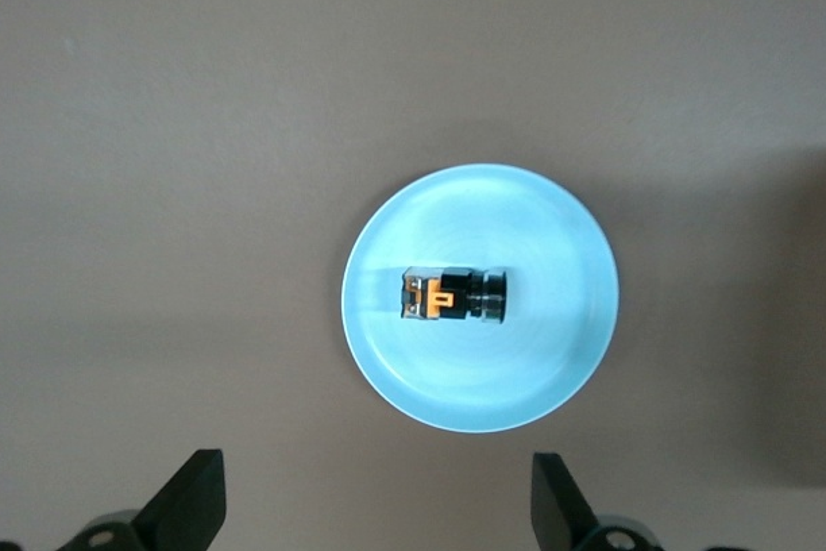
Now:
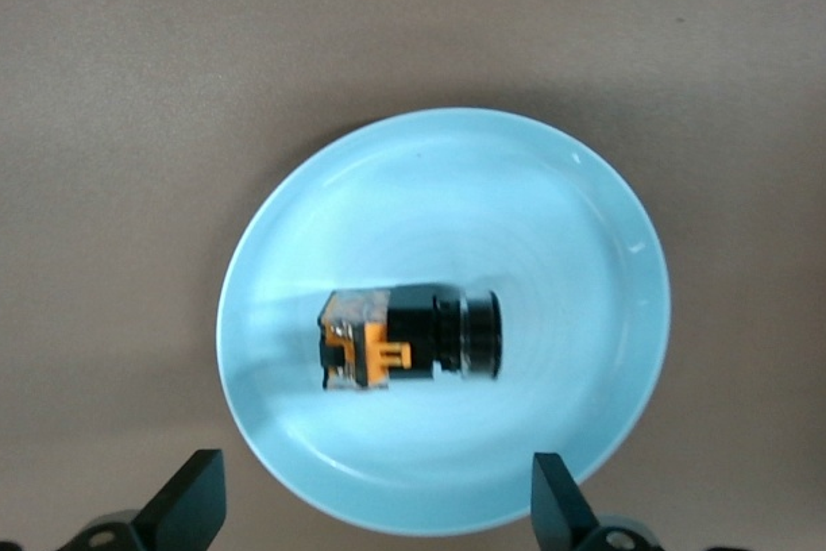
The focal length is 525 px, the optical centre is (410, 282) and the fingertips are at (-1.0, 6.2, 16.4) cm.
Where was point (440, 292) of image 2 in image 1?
[473, 270]
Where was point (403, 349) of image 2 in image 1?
[449, 296]
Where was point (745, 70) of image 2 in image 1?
[671, 153]
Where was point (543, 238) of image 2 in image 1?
[540, 246]
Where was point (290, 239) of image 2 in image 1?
[389, 234]
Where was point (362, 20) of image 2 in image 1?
[441, 114]
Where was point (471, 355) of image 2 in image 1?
[488, 307]
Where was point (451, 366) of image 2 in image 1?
[476, 313]
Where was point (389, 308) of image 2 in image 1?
[443, 273]
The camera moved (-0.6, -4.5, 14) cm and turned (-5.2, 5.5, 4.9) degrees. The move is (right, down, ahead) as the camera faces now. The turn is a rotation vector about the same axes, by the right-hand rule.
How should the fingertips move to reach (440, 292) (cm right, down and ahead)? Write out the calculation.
Match in image 1: (473, 270)
Lens distortion: small
Without the rotation = (473, 270) rotated by (5.2, -5.5, -4.9) degrees = (419, 219)
Parallax in y = 219 - 292 = -73 px
Pixels from centre = 219 - 282 = -63 px
Depth = (focal length * move down - pixels from centre * move ahead) / parallax = (525 * (-4.5) - (-63) * 14) / (-73) = (-2362.5 - (-882)) / (-73) = -1480.5 / (-73) = 20.3 cm
Right of the camera = (x - centre x) * depth / focal length = (440 - 410) * 20.3 / 525 = 1.2 cm
Down from the camera = (y - centre y) * depth / focal length = (292 - 282) * 20.3 / 525 = 0.4 cm
Offset = (right, down, depth) - fingertips = (1.2, 0.4, 20.3) - (-1.0, 6.2, 16.4) = (2.2, -5.8, 3.9) cm
Is that point where the fingertips would close? no
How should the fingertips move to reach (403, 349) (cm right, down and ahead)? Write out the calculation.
Match in image 1: (449, 296)
Lens distortion: small
Without the rotation = (449, 296) rotated by (5.2, -5.5, -4.9) degrees = (398, 247)
Parallax in y = 247 - 349 = -102 px
Pixels from centre = 247 - 282 = -35 px
Depth = (focal length * move down - pixels from centre * move ahead) / parallax = (525 * (-4.5) - (-35) * 14) / (-102) = (-2362.5 - (-490)) / (-102) = -1872.5 / (-102) = 18.4 cm
Right of the camera = (x - centre x) * depth / focal length = (403 - 410) * 18.4 / 525 = -0.2 cm
Down from the camera = (y - centre y) * depth / focal length = (349 - 282) * 18.4 / 525 = 2.3 cm
Offset = (right, down, depth) - fingertips = (-0.2, 2.3, 18.4) - (-1.0, 6.2, 16.4) = (0.8, -3.9, 2.0) cm
Is that point where the fingertips would close? no
